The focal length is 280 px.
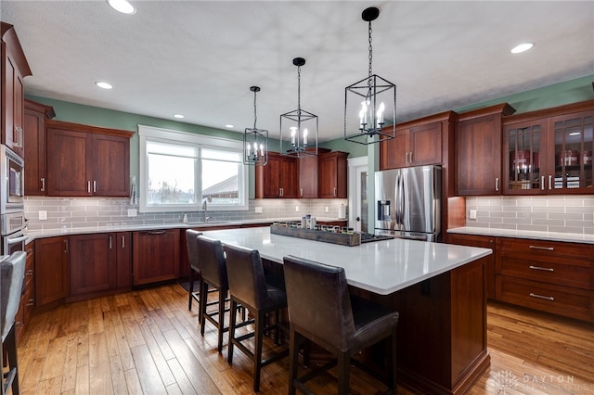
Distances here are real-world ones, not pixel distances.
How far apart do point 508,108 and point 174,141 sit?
15.8 ft

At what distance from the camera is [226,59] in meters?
2.71

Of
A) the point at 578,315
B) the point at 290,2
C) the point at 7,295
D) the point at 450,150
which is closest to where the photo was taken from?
the point at 7,295

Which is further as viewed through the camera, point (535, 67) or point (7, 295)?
point (535, 67)

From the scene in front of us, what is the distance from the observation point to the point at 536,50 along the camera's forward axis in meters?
2.58

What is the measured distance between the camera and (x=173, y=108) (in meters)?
4.15

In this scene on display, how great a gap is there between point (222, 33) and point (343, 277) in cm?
211

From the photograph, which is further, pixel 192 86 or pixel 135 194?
pixel 135 194

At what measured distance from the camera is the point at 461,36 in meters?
2.35

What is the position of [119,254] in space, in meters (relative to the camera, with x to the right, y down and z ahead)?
(-2.37, 0.76, 3.81)

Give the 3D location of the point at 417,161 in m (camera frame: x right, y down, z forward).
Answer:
(1.73, -0.51, 4.09)

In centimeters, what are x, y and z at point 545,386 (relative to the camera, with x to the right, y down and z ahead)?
(169, 128, 194)

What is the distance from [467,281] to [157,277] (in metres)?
3.86

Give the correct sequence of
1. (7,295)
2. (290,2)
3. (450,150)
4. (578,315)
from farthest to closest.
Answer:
(450,150), (578,315), (290,2), (7,295)

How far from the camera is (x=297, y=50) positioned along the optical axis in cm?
254

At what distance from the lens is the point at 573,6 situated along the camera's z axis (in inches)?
78.8

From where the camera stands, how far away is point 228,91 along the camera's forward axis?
3.49 m

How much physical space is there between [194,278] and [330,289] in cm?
364

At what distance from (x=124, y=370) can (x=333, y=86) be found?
11.0 ft

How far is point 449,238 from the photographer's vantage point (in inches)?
145

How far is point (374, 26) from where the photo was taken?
2.21 meters

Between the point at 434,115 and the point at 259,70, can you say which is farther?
the point at 434,115

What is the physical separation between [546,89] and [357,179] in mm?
3153
